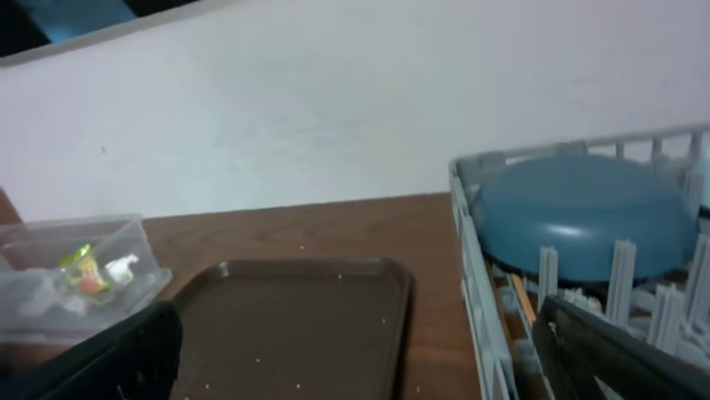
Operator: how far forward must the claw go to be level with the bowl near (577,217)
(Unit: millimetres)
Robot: Roughly 194 mm ahead of the tips.
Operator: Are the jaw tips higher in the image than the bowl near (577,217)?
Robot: No.
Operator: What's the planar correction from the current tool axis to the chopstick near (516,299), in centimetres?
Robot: The gripper should go 15.3 cm right and 15.4 cm down.
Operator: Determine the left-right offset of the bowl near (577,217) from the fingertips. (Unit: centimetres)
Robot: That's 18.7 cm right.
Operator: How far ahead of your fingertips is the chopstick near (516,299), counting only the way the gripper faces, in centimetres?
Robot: About 19.6 cm along the axis.
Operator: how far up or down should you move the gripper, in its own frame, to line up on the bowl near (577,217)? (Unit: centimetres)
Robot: The up/down move of the end effector in its own frame that lines it up with the bowl near (577,217) is 6.7 cm down.
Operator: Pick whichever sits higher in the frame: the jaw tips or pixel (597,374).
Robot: In the frame, the jaw tips appear higher than pixel (597,374).
